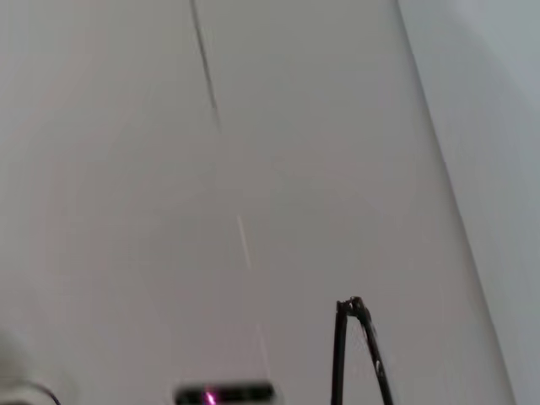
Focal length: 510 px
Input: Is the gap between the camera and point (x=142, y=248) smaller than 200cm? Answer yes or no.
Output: yes
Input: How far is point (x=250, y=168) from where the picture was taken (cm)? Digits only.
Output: 92
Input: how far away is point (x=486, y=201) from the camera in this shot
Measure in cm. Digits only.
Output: 86
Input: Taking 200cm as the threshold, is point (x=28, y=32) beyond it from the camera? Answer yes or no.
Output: no
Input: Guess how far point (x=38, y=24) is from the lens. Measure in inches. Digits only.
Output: 36
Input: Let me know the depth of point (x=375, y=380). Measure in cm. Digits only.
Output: 88
